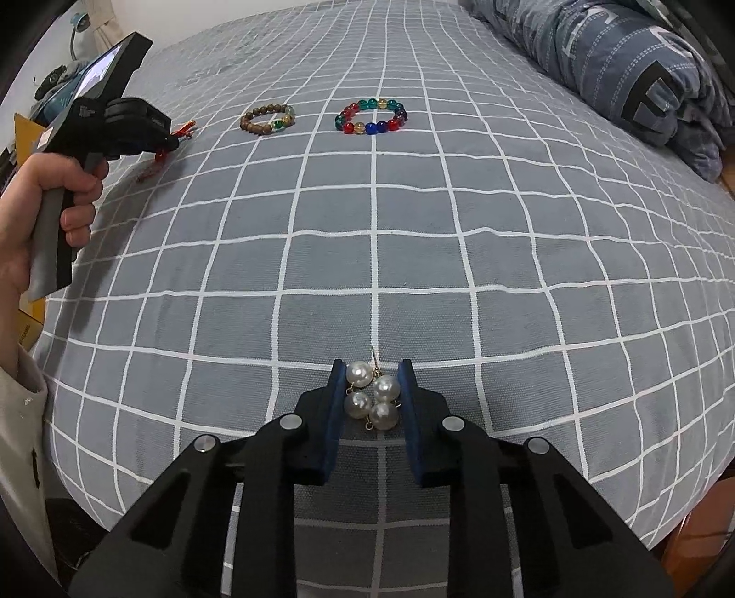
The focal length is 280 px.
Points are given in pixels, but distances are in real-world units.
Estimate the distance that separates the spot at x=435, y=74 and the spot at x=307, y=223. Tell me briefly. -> Close to 0.302 m.
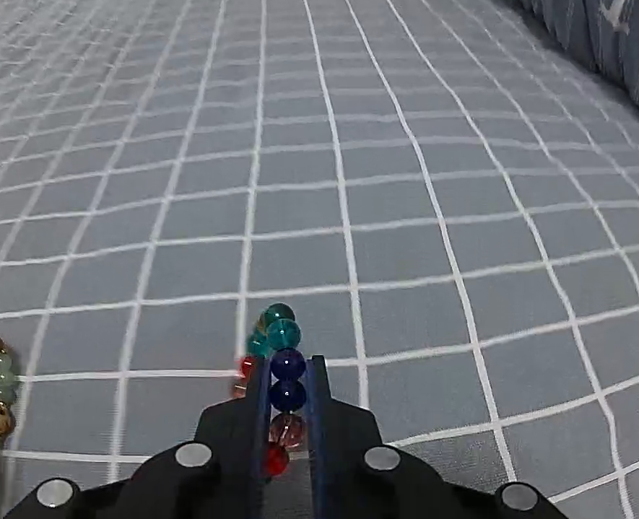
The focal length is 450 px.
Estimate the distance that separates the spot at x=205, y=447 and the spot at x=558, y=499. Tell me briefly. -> Close to 0.135 m.
